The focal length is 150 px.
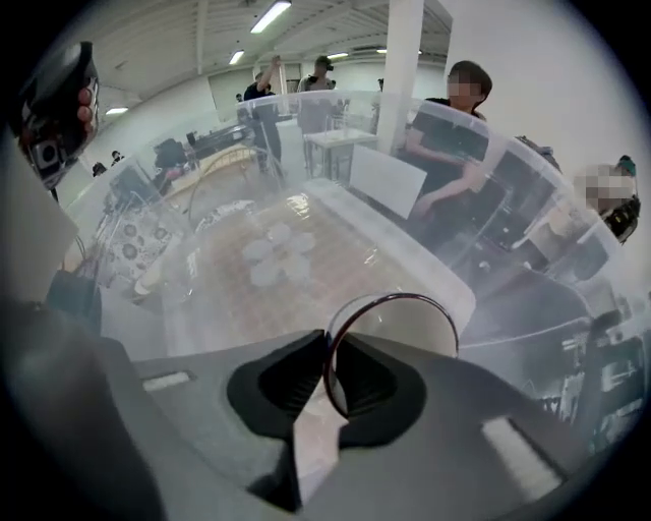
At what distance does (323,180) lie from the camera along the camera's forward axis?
0.540 m

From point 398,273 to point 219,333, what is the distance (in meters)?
0.397

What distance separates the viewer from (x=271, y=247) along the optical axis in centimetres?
36.6

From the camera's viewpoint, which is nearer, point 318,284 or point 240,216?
point 318,284

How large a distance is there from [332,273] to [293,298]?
0.096m

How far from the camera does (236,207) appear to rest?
0.461 metres

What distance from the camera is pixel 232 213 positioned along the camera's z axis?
0.445 m

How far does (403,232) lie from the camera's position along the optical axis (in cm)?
39.3

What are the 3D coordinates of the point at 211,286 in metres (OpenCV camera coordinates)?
(-0.277, 0.071, 0.303)

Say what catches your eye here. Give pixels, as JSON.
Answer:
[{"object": "clear plastic cup", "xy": [402, 327]}]

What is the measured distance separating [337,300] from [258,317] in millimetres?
157

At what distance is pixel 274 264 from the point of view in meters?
0.340

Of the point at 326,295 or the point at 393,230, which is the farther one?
the point at 393,230

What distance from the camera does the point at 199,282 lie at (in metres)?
0.306

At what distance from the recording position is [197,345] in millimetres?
228

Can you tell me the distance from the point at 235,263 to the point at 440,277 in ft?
1.621

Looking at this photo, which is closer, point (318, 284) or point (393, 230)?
point (318, 284)

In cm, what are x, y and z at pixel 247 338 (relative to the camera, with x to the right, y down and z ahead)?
(-15.4, 15.4, 24.8)
